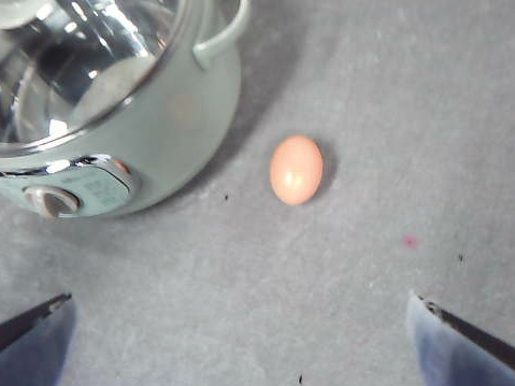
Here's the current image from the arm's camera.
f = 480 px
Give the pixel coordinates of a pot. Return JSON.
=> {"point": [115, 128]}
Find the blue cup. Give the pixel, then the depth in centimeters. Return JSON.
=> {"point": null, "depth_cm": null}
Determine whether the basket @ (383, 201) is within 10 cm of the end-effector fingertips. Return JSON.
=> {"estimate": null}
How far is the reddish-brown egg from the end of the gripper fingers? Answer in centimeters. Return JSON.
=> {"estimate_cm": 25.2}
